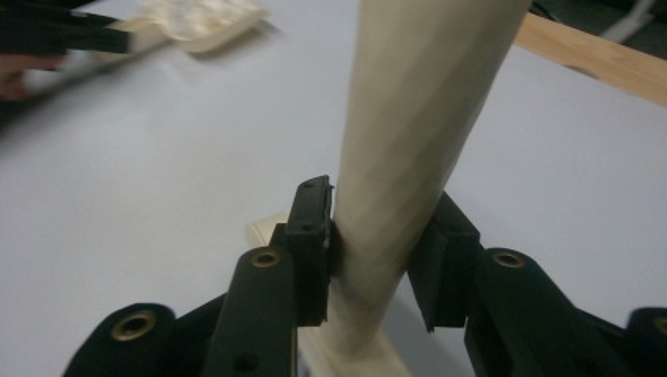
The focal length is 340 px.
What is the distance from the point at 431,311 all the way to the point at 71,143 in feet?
1.23

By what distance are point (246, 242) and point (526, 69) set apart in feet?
0.99

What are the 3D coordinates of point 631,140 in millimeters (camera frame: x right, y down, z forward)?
(235, -38, 268)

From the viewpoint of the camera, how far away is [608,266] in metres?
0.21

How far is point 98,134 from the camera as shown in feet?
1.08

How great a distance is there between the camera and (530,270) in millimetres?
68

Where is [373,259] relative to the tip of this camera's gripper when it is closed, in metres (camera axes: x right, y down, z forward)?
(0.001, 0.011, -0.026)

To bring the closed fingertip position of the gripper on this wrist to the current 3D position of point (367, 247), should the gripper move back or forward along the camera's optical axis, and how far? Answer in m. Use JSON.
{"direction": "back", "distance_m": 0.029}

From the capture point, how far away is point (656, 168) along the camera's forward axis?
9.87 inches

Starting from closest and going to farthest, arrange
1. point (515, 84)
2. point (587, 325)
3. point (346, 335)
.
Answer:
point (587, 325), point (346, 335), point (515, 84)

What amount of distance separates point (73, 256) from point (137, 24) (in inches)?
10.93

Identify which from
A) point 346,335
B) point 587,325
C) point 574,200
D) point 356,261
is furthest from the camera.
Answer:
point 574,200

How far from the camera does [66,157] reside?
31.6 cm

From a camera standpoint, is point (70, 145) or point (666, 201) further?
point (70, 145)

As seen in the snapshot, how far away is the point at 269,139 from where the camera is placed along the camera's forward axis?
30.3 centimetres

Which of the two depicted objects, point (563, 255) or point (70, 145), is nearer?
point (563, 255)

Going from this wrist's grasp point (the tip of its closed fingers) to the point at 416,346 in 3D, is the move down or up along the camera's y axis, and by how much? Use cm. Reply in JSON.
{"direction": "down", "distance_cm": 8.5}

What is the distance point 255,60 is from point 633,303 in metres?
0.38

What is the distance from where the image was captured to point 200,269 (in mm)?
238

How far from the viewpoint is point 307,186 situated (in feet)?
0.35

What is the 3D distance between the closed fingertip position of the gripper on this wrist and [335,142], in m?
0.19

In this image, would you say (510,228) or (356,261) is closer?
(356,261)

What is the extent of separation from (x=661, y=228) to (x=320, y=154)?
0.24 m

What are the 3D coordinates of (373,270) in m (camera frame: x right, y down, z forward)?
(0.011, 0.022, 0.089)

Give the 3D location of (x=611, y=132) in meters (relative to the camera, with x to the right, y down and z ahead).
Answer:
(0.224, -0.045, 0.273)

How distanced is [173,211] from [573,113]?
34.0 cm

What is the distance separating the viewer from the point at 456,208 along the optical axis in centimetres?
8.9
